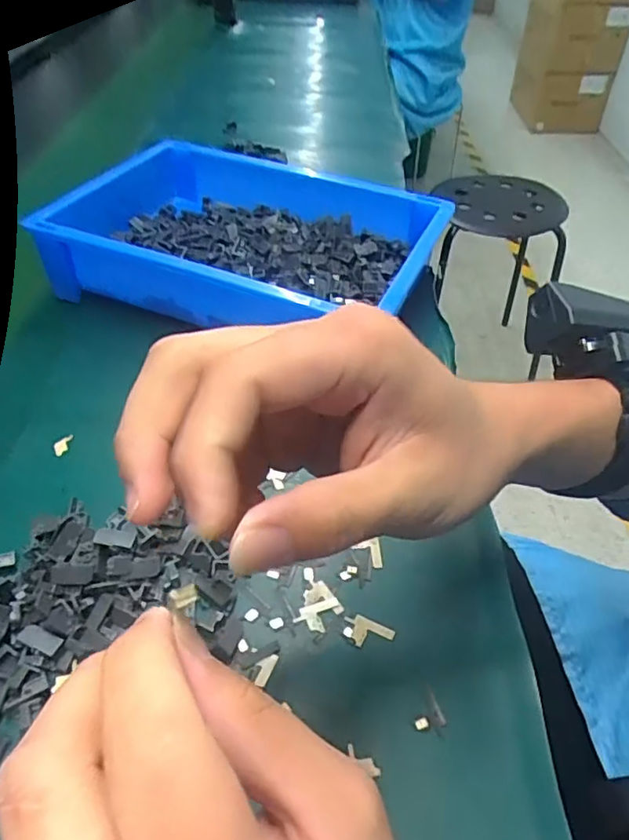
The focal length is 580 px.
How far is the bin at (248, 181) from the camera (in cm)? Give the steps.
Endpoints: (35, 211), (415, 282)
Real size ≈ 34.2 cm
Apparent size = √((415 - 35)² + (282 - 211)²) = 387 px
Depth = focal length · real size / apparent size = 580 · 34.2 / 387 = 51.3 cm
